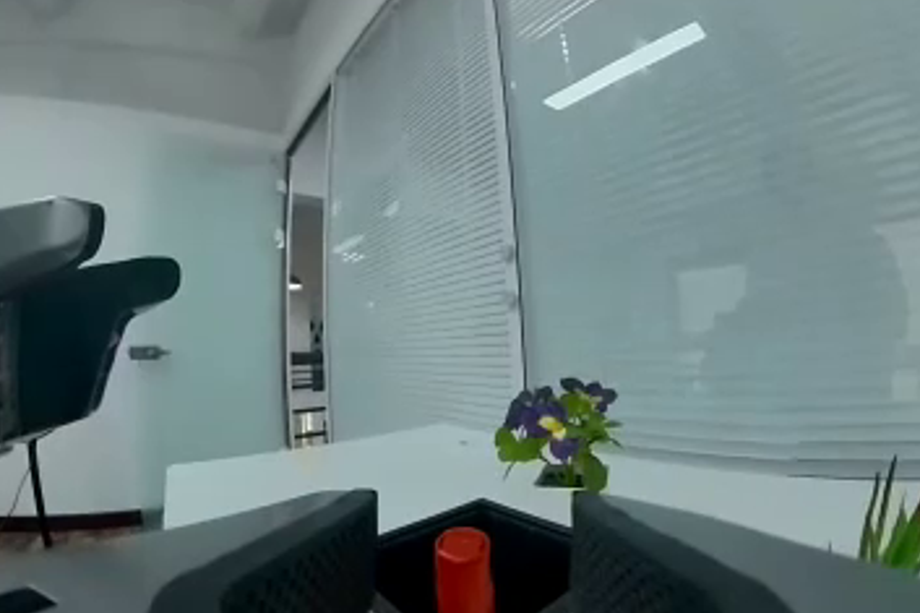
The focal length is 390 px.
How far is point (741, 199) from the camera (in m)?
0.463
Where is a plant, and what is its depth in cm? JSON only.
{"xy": [564, 423], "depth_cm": 32.9}
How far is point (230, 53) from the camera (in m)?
2.252
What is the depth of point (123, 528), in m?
1.555
